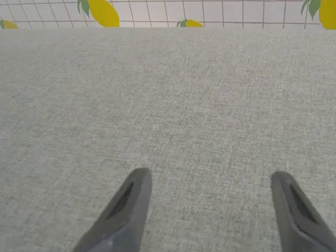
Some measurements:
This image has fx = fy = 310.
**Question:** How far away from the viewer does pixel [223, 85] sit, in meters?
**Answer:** 0.185 m

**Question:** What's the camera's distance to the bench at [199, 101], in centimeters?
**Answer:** 17.6 cm

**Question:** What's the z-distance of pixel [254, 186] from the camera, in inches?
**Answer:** 4.7 in

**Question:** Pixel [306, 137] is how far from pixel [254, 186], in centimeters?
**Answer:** 3.9 cm

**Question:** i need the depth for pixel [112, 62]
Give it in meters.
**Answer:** 0.236 m

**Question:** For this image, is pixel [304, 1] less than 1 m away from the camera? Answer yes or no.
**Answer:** Yes

